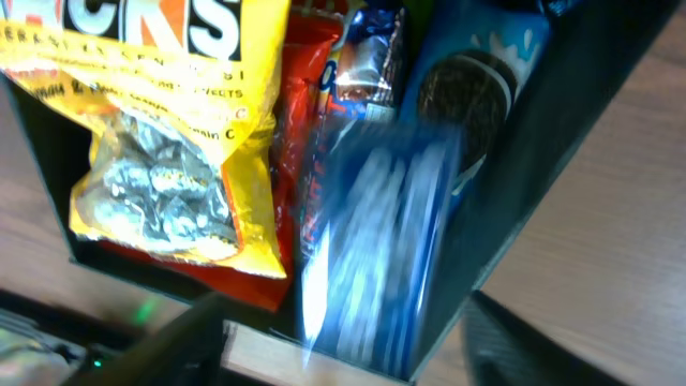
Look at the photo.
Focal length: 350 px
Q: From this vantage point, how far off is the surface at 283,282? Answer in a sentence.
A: The distance from the camera to the surface at 283,282 comes out to 202 mm.
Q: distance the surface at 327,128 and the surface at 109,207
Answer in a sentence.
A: The estimated distance from the surface at 109,207 to the surface at 327,128 is 101 mm.
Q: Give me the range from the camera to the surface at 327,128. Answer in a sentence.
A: The surface at 327,128 appears at a camera distance of 147 mm.
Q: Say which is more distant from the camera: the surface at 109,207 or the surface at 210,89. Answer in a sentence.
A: Between the surface at 109,207 and the surface at 210,89, the object deeper in the scene is the surface at 109,207.
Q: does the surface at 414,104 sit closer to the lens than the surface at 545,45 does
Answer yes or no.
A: no
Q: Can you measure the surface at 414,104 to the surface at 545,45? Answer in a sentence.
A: The surface at 414,104 and the surface at 545,45 sit about 47 mm from each other.
